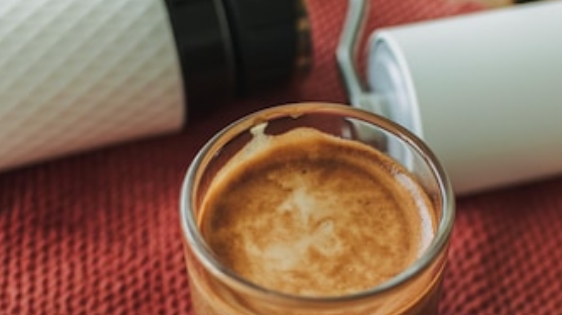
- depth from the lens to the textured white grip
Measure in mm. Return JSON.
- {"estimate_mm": 474}
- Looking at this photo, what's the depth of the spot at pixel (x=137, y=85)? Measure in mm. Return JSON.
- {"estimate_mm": 483}
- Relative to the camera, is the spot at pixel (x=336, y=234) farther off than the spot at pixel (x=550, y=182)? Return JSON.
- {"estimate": false}
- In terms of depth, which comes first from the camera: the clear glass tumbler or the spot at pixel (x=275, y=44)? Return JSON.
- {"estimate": "clear glass tumbler"}
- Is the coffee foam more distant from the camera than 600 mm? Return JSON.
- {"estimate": false}
